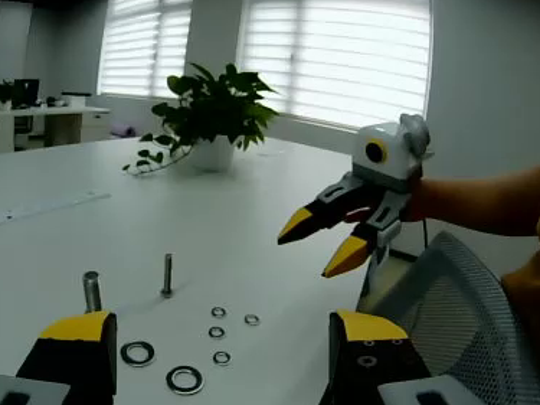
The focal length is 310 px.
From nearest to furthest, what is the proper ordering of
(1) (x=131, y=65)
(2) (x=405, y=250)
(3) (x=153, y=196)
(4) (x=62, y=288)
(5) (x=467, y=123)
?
(4) (x=62, y=288) < (3) (x=153, y=196) < (5) (x=467, y=123) < (2) (x=405, y=250) < (1) (x=131, y=65)

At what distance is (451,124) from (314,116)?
41.44 inches

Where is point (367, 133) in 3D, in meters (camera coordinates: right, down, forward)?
(0.109, -0.073, 0.316)

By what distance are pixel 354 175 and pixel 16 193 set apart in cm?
69.3

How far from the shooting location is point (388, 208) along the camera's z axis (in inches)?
12.36

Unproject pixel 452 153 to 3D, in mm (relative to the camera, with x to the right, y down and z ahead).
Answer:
(1267, -298, 1793)

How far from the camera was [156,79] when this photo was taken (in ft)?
9.557

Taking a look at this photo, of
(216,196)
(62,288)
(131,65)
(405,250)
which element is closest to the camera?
(62,288)

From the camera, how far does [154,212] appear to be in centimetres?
60.3

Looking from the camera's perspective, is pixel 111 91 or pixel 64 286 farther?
pixel 111 91

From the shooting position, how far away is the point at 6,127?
154.6cm

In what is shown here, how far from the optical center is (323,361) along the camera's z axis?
1.015 ft

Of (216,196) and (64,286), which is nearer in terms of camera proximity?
(64,286)

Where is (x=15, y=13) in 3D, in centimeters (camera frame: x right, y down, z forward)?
(-314.8, -244.9, 229.5)

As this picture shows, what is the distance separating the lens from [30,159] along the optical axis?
765 millimetres

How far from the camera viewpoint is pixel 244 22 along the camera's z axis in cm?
230.5

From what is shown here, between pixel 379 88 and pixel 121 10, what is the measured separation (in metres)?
3.161

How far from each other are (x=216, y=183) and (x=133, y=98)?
278.1 centimetres

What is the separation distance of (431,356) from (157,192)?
0.669 m

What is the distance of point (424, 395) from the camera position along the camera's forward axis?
0.060m

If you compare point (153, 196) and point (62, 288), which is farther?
point (153, 196)

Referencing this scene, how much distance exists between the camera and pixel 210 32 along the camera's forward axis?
243.9 centimetres

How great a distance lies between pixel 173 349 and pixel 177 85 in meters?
0.848
